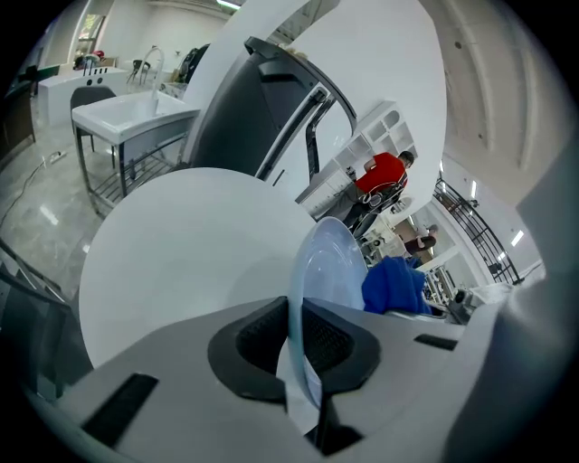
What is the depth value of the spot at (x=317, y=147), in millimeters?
It's roughly 624 millimeters from the lens.

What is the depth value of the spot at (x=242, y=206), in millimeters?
It's roughly 254 millimeters from the lens.

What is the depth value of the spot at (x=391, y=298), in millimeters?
It's roughly 139 millimeters from the lens.

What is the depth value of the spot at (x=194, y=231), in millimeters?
It's roughly 171 millimeters from the lens.

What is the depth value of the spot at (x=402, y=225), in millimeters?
It's roughly 5232 millimeters from the lens.

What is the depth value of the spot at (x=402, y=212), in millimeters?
It's roughly 2674 millimeters from the lens.

